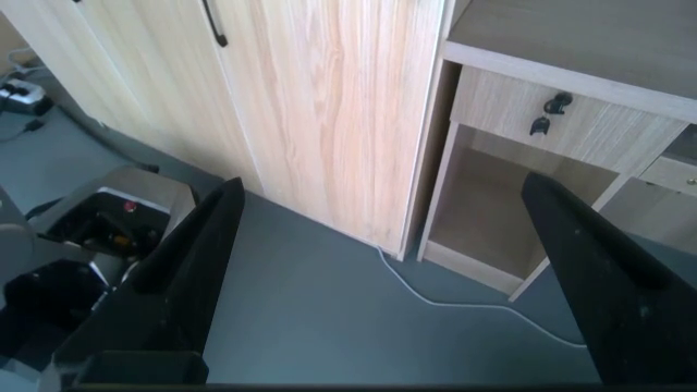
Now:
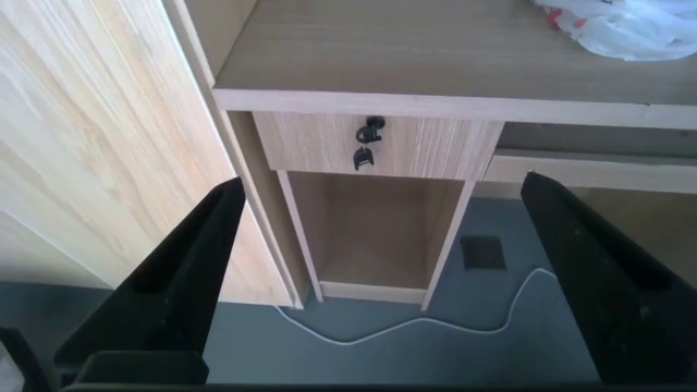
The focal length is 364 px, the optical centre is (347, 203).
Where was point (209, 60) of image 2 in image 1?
[452, 17]
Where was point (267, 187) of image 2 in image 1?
[434, 136]
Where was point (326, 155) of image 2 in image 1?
[504, 118]
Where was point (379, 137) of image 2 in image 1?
[562, 112]
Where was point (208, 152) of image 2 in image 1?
[413, 91]
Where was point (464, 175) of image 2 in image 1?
[621, 168]
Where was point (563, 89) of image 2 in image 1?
out of view
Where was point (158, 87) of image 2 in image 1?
[407, 30]
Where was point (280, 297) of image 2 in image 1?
[392, 241]
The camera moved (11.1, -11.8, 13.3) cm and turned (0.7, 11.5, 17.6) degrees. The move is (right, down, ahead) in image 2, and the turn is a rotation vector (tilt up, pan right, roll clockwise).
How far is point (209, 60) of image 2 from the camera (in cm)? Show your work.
In image 1: (452, 17)
Lens distortion: small
With the camera's turn undone = (452, 17) rotated by (-0.7, -11.5, -17.6) degrees = (319, 15)
Parallax in x = 319 - 209 = 110 px
Pixels from centre = 319 - 347 = -28 px
Depth = (focal length × move right - pixels from centre × move ahead) / parallax = (364 × 11.1 - (-28) × 13.3) / 110 = (4040.4 - (-372.4)) / 110 = 4412.8 / 110 = 40.1 cm
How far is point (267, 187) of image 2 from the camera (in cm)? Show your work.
In image 1: (434, 136)
Lens distortion: small
With the camera's turn undone = (434, 136) rotated by (-0.7, -11.5, -17.6) degrees = (337, 130)
Parallax in x = 337 - 267 = 70 px
Pixels from centre = 337 - 347 = -10 px
Depth = (focal length × move right - pixels from centre × move ahead) / parallax = (364 × 11.1 - (-10) × 13.3) / 70 = (4040.4 - (-133)) / 70 = 4173.4 / 70 = 59.6 cm
